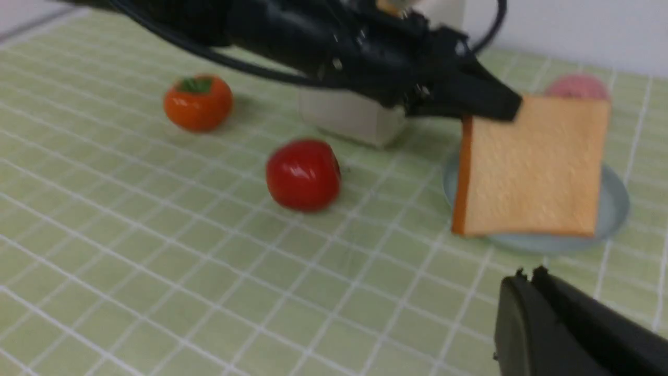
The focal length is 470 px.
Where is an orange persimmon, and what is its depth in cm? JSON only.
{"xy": [198, 101], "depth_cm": 59.4}
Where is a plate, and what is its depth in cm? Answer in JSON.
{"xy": [548, 244], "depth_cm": 44.8}
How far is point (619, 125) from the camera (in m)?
0.611
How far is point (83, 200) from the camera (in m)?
0.539
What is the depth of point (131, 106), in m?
0.692
